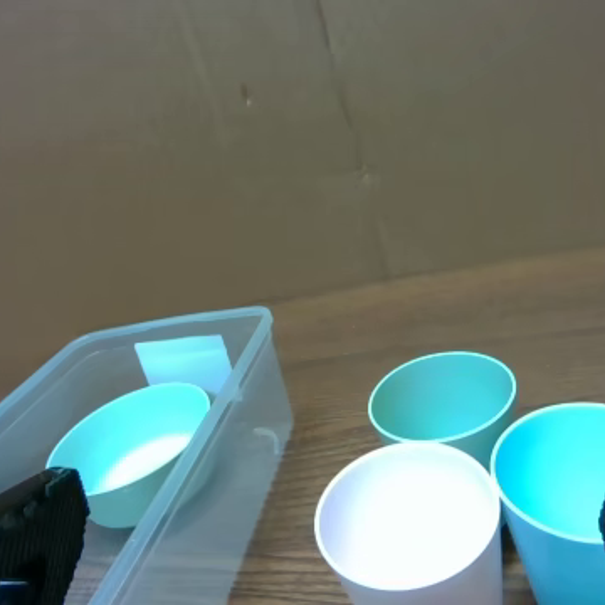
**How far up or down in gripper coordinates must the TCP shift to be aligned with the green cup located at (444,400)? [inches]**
Down by 4.7 inches.

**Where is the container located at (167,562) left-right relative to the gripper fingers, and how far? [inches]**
Left by 3.1 inches.

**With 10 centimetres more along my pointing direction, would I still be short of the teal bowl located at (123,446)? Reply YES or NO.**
YES.

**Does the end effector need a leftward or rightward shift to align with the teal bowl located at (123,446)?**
Left.

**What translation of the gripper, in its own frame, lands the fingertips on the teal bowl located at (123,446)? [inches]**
Left by 6.7 inches; down by 8.4 inches; forward by 10.7 inches.

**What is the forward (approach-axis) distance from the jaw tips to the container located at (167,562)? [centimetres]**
Approx. 10.4 centimetres.

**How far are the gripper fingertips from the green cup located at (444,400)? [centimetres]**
Approx. 24.3 centimetres.

